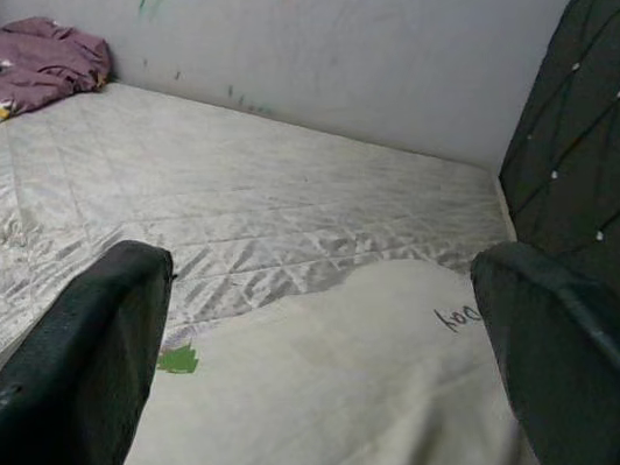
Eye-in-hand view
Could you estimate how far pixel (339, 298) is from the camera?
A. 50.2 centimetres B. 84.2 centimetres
A

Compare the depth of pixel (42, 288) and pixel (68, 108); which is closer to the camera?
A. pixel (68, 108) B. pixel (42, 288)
B

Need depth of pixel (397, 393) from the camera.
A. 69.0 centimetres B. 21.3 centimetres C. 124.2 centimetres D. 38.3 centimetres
D

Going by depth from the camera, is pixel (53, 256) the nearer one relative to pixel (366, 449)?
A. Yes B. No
B

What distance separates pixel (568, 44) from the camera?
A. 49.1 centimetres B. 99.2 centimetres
B

